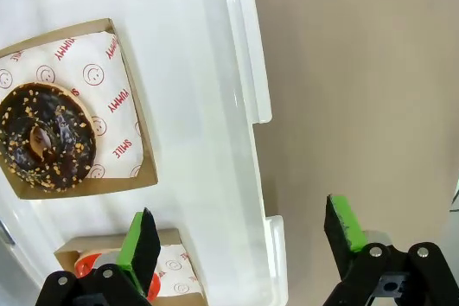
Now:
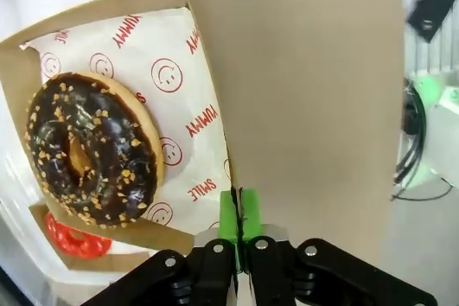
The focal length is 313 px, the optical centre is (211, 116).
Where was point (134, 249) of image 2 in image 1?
[182, 292]
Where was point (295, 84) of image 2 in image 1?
[382, 100]
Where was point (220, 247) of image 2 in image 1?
on the gripper
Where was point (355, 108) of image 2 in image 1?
[433, 124]
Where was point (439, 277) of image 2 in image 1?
hidden
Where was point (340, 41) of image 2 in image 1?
[426, 52]
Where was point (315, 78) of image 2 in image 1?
[402, 93]
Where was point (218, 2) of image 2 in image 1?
[310, 2]
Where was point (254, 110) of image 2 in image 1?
[339, 130]
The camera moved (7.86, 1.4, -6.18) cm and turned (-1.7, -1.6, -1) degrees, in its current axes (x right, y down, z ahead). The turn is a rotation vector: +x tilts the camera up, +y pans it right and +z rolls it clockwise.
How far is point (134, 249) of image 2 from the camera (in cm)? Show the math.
Same point in image 1: (182, 292)
Lens distortion: too large to triangulate
Depth ≈ 40.1 cm
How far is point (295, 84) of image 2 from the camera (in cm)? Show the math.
Same point in image 1: (382, 100)
Lens distortion: too large to triangulate
Depth ≈ 31.6 cm
